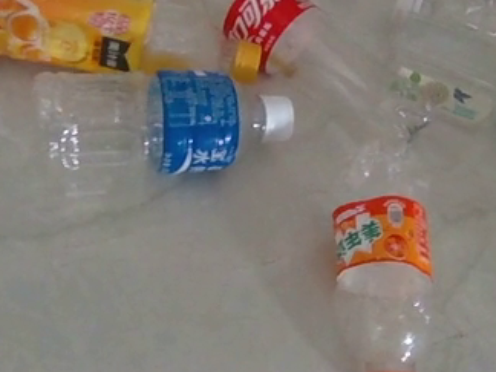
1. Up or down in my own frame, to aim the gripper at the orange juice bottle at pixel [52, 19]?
Down.
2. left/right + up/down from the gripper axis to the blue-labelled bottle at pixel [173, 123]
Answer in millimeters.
52 mm to the left and 90 mm down.
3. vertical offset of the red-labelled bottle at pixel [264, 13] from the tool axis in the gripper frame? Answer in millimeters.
57 mm down.
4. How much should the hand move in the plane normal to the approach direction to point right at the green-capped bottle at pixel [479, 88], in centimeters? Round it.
16 cm to the right and 11 cm down.
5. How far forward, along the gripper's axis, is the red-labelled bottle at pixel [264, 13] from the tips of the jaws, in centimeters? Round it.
About 35 cm.
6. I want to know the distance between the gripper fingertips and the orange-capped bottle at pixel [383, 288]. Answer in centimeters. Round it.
About 24 cm.
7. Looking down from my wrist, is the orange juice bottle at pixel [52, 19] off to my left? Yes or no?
Yes.
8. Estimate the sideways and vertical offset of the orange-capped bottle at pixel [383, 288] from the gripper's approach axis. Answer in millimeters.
64 mm to the right and 156 mm down.
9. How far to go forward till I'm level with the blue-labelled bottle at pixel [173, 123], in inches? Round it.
About 10 in.
